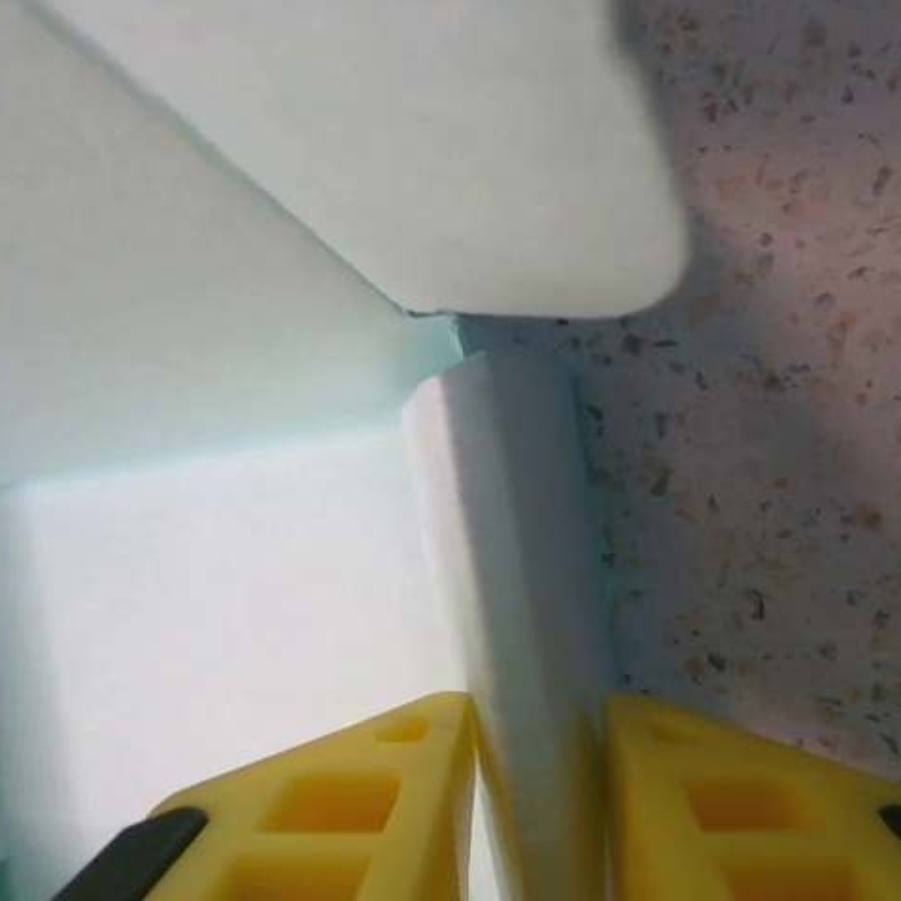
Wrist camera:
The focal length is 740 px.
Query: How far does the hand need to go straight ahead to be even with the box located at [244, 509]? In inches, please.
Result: 1.9 in.
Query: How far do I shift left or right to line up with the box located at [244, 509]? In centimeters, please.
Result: 5.3 cm to the left.
